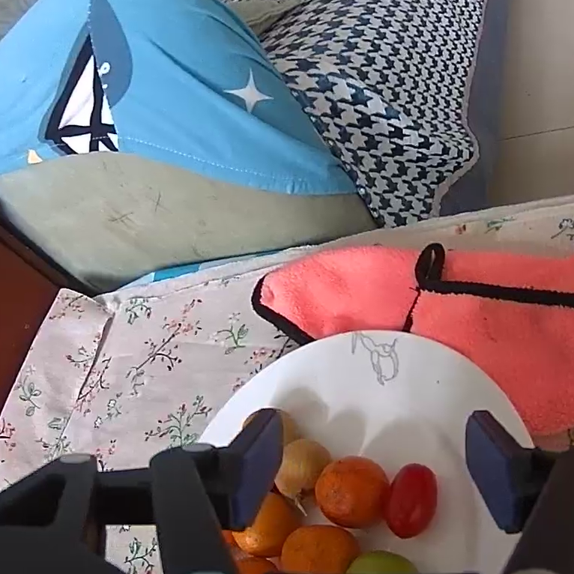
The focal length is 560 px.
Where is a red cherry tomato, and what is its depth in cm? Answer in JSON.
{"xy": [408, 512], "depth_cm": 20.8}
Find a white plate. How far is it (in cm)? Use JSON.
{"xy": [387, 397], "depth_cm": 25.6}
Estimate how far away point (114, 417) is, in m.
0.380
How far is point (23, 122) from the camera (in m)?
0.334
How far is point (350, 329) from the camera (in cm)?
28.8
